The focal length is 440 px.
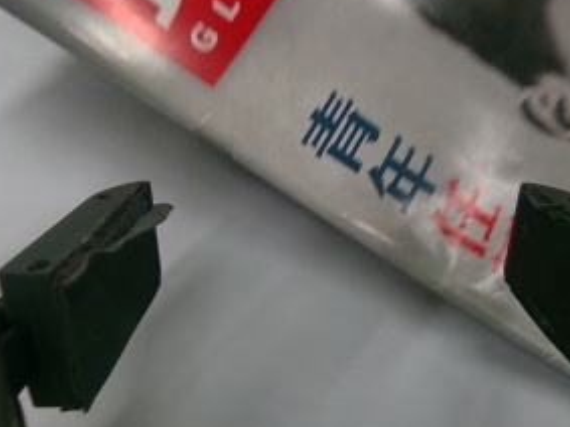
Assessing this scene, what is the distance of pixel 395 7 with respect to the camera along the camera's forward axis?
107 millimetres

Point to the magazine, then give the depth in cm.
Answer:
(403, 152), 10.7 cm

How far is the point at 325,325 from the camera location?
0.387 ft

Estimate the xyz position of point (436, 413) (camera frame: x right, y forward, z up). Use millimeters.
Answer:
(40, 112, -52)

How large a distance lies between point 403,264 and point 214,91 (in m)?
0.061

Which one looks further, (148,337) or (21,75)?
(21,75)

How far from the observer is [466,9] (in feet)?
0.372

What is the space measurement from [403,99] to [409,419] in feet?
0.269

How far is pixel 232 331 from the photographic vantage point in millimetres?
115

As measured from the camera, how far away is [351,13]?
105 mm

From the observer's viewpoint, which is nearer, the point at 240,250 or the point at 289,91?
the point at 289,91

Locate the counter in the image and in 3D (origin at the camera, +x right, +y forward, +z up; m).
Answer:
(182, 353), at (-0.026, 0.111, -0.035)

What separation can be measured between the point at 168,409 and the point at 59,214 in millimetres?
60

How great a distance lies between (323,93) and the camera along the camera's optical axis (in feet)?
0.344

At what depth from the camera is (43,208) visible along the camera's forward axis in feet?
0.400

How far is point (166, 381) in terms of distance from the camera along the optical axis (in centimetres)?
10.8

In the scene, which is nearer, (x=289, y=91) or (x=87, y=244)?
(x=87, y=244)

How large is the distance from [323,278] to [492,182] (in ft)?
0.169

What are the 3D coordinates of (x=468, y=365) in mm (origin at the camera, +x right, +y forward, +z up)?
(51, 118, -42)
